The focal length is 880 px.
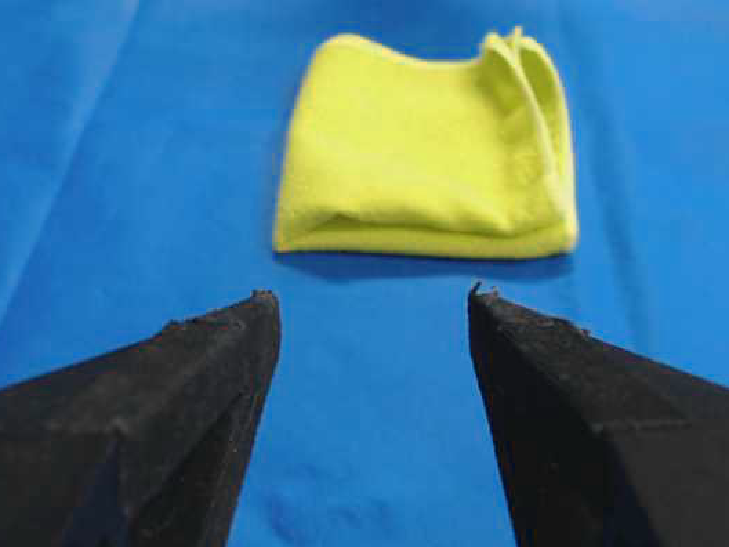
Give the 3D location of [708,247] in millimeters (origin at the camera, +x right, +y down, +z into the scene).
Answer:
(160, -12, 408)

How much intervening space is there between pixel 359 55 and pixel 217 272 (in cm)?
15.7

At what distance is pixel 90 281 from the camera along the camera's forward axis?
0.400 meters

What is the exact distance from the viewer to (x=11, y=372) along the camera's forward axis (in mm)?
365

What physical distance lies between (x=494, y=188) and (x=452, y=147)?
41 mm

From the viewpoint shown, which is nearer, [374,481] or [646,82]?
[374,481]

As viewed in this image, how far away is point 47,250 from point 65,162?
6.6cm

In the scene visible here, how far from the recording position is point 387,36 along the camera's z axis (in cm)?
54.2

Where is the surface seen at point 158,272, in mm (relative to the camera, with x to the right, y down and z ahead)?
(-95, 0, 404)

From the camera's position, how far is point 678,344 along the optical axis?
0.370 m

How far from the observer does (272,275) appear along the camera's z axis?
1.325 feet

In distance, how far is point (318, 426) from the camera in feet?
1.153

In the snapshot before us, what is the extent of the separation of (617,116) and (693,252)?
106mm

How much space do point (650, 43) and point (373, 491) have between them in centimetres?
34.3

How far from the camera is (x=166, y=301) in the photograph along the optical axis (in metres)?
0.392

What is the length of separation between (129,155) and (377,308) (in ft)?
0.553

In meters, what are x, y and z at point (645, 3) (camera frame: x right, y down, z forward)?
(0.180, -0.173, 0.564)

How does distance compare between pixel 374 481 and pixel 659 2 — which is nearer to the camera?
pixel 374 481

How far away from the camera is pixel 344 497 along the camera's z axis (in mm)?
331

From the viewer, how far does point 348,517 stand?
32.6cm
